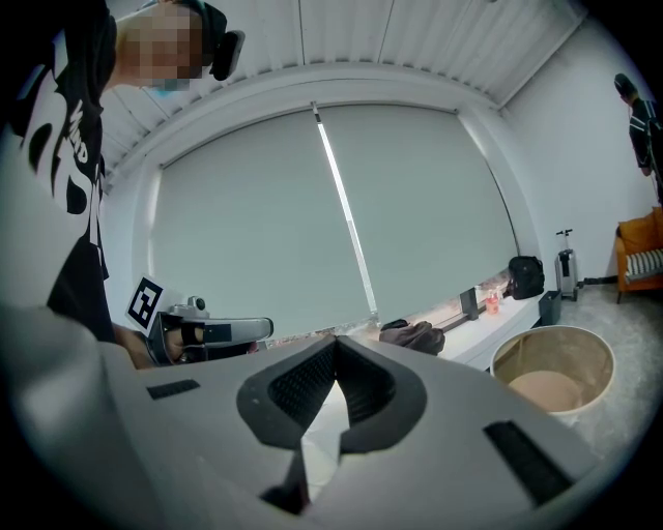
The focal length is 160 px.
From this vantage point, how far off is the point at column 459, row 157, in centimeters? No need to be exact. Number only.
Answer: 117
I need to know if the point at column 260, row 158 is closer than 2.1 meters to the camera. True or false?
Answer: True
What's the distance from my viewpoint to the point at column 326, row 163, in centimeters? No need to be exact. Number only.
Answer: 106
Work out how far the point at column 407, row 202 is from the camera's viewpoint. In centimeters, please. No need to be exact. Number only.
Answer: 105
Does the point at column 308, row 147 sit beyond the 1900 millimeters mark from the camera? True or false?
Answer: False
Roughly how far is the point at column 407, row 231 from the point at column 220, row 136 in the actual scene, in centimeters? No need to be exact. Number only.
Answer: 191
